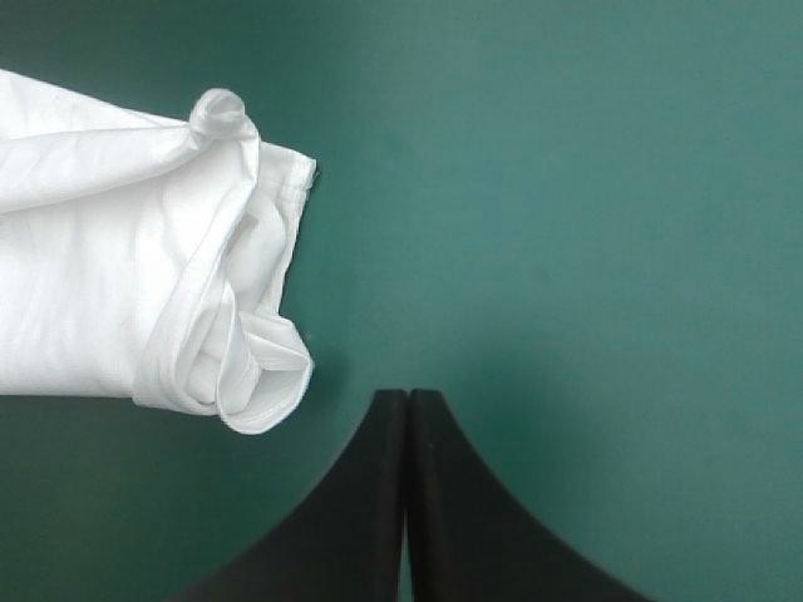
So is the cloth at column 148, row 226 left of the fingers, or right of them?
Answer: Left.
How far must the end effector move forward until its tips are level with the cloth?
Answer: 19.8 centimeters.
